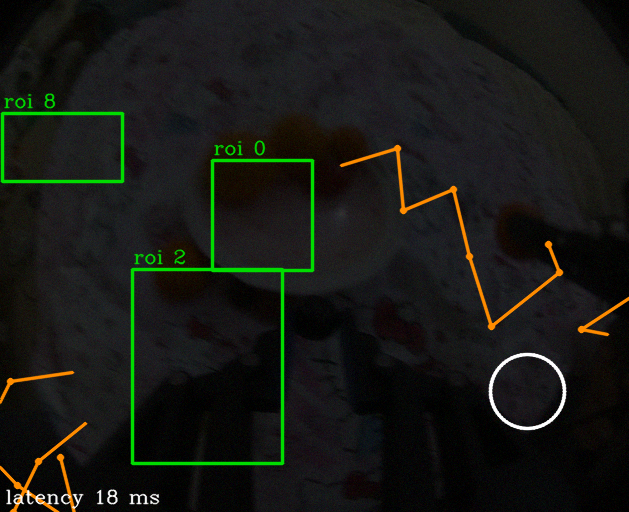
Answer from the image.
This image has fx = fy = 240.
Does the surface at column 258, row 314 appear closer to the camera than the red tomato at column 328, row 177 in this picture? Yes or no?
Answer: Yes.
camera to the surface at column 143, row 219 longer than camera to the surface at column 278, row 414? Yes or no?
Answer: Yes.
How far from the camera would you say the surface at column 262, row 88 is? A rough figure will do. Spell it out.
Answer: Two hundred fifty-eight millimetres.
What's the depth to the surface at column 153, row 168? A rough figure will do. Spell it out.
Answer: One hundred ninety-one millimetres.
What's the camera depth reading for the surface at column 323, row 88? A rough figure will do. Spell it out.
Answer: Two hundred seventy-nine millimetres.
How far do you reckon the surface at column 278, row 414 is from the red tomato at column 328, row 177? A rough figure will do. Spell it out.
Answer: Two hundred four millimetres.
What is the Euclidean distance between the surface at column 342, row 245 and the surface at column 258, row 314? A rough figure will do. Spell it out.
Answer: Ninety-one millimetres.
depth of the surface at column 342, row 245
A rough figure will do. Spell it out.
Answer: Two hundred ten millimetres.
